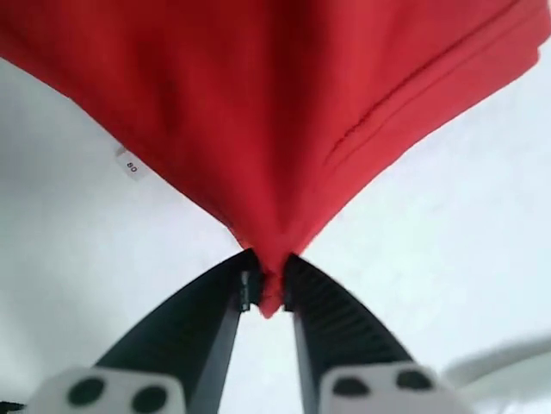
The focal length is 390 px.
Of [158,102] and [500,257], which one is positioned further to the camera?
[500,257]

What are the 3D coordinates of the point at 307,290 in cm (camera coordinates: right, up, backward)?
(1.1, -2.5, -11.3)

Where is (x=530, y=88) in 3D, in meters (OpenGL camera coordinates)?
(0.101, 0.044, -0.153)

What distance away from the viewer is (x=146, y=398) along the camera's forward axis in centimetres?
6.9

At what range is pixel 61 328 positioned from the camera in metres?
0.214

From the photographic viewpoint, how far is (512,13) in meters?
0.138

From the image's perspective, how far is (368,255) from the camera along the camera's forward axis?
0.615 feet

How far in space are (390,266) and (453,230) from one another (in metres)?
0.033

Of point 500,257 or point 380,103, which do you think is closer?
point 380,103

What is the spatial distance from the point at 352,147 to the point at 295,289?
6.7 centimetres

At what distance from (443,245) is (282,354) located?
0.339 ft

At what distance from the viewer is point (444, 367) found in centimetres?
21.6

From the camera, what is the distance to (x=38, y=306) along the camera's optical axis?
20.8 cm

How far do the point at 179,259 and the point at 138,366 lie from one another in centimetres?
11.4

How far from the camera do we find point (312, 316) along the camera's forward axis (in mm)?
100

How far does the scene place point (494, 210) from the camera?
0.575 feet

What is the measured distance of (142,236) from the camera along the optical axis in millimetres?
187

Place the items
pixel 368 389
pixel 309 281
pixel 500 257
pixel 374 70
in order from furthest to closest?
pixel 500 257 > pixel 374 70 > pixel 309 281 > pixel 368 389

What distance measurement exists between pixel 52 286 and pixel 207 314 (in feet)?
0.465

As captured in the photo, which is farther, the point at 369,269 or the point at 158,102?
the point at 369,269

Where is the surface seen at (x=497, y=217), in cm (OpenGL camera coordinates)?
(10.2, -0.7, -17.7)

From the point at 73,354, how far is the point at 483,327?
8.79 inches

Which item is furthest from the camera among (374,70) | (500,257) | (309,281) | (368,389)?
(500,257)
